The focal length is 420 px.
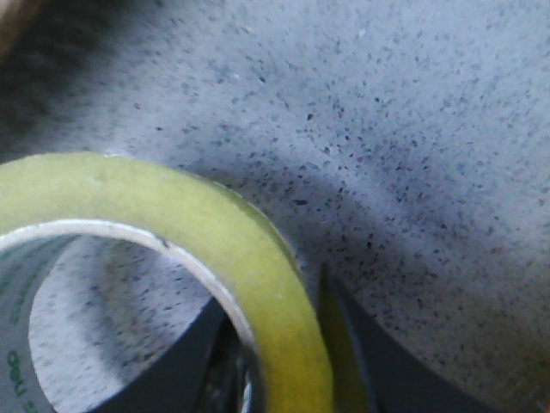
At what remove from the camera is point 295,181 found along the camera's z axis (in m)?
0.183

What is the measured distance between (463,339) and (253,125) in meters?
0.127

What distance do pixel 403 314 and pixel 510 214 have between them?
0.062 m

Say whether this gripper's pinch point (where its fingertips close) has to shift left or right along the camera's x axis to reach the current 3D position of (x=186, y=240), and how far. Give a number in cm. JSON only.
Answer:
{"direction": "left", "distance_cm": 2.1}

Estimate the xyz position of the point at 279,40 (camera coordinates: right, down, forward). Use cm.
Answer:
(0.3, -6.7, 18.4)

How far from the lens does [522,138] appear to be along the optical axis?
181mm

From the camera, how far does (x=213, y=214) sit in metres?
0.091

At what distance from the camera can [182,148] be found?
0.605ft

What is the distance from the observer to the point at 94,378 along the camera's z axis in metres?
0.185

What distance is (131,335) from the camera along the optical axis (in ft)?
0.606

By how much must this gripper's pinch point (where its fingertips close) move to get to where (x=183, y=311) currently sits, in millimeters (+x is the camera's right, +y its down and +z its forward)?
(-42, 18, 68)

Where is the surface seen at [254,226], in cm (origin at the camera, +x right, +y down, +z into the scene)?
(-0.4, 0.7, 9.3)

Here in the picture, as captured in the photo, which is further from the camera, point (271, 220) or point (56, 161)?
point (271, 220)

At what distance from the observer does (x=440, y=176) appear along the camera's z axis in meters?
0.181

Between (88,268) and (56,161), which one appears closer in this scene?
(56,161)

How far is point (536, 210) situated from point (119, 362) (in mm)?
190

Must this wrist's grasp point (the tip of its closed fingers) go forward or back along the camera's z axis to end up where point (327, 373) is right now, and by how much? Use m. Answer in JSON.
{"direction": "back", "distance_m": 0.025}

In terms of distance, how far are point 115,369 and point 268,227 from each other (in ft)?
0.368

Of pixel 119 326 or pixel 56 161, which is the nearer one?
pixel 56 161

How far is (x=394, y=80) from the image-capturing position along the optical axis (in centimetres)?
18.2

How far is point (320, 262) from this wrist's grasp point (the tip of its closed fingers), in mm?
68

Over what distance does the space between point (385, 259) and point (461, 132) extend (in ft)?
0.206

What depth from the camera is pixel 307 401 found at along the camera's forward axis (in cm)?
9.0

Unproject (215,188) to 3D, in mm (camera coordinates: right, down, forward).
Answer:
(-13, -2, 97)

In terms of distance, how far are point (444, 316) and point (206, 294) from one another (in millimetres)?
102
